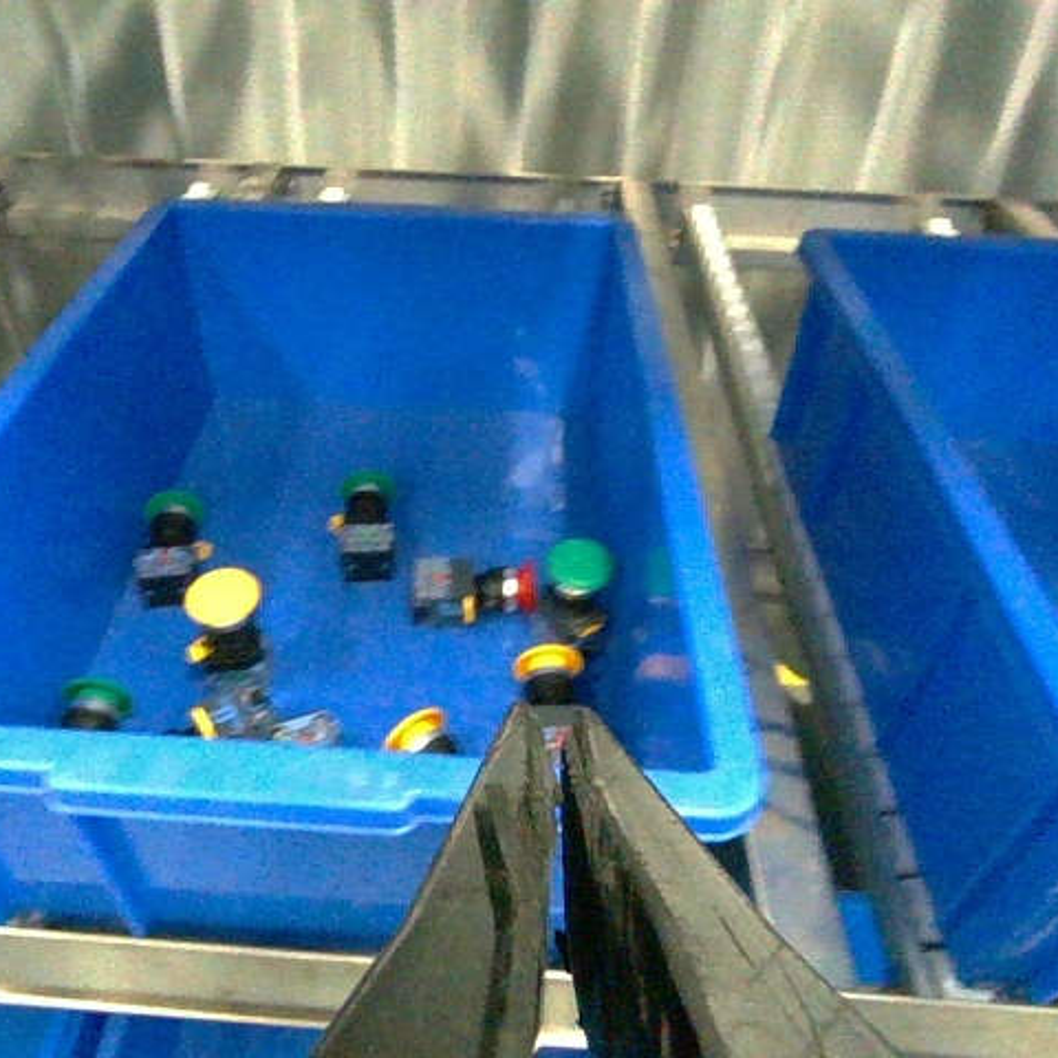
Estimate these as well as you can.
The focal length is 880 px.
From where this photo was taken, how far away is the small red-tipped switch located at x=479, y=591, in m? approx. 0.57 metres
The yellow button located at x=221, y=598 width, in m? approx. 0.05 metres
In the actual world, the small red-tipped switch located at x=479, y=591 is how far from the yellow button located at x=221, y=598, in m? approx. 0.16 metres
